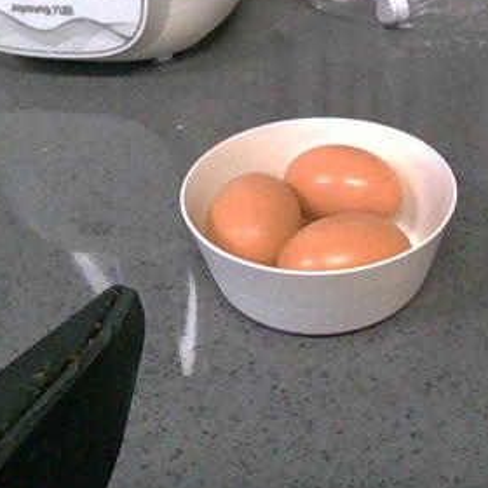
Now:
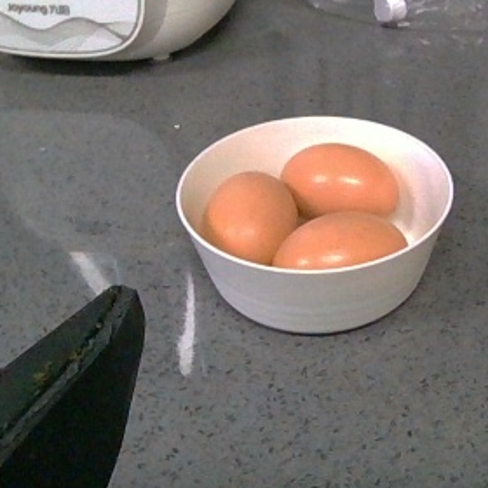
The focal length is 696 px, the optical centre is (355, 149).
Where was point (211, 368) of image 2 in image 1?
[214, 369]
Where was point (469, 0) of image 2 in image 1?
[472, 2]
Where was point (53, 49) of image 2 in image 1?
[56, 50]
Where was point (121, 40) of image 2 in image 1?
[124, 41]
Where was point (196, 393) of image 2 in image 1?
[199, 393]
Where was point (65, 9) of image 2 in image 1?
[68, 10]
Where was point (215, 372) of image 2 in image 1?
[218, 373]
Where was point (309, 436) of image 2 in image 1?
[313, 437]
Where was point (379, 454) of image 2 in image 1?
[382, 455]
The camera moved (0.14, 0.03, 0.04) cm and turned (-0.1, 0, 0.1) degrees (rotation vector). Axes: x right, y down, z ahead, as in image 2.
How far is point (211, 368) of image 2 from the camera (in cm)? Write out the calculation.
Same point in image 1: (214, 369)
Lens distortion: small
With the camera's turn undone = (214, 369) rotated by (0.1, 0, -0.1) degrees = (214, 368)
Disparity in x = 214 - 211 = 3 px, too small to triangulate
Estimated depth ≈ 27.6 cm
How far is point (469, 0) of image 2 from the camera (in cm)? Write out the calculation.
Same point in image 1: (472, 2)
Lens distortion: small
With the camera's turn undone = (472, 2) rotated by (0.1, 0, -0.1) degrees = (472, 1)
Disparity in x = 472 - 469 = 3 px, too small to triangulate
Estimated depth ≈ 59.3 cm
